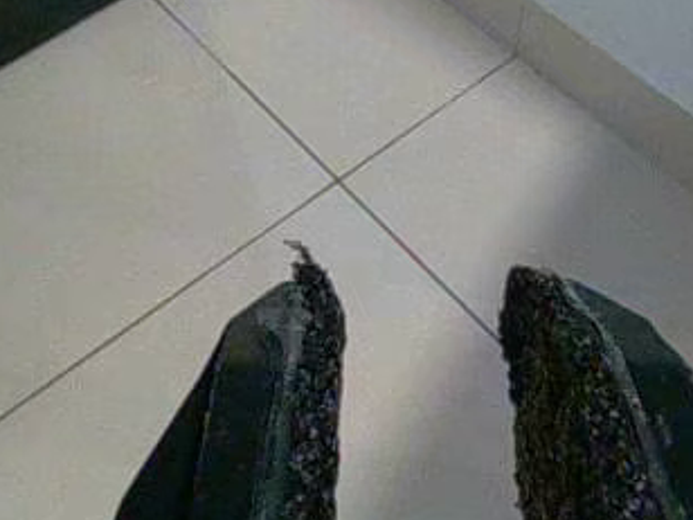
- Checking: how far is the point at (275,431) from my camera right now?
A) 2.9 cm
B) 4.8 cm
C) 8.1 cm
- C)
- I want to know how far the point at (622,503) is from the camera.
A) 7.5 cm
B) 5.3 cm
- A)
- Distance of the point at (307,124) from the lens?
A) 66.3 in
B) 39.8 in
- B)
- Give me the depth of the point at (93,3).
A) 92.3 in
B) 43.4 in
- B)
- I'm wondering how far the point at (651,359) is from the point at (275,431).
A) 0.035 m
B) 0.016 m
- A)
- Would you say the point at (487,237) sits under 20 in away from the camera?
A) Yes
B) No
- B)
